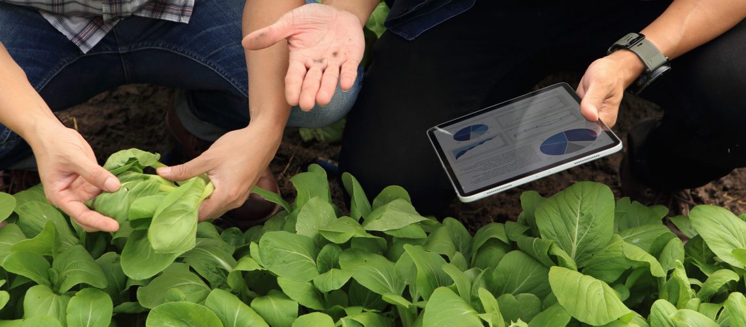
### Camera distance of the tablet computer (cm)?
123 centimetres

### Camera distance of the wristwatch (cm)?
121 centimetres

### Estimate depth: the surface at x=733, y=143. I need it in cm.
128 centimetres

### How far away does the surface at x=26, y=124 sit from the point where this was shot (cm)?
113 centimetres

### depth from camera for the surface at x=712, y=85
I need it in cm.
125 centimetres

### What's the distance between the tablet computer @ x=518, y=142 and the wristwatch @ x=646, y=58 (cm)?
20 centimetres

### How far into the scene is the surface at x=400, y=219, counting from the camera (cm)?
117 centimetres

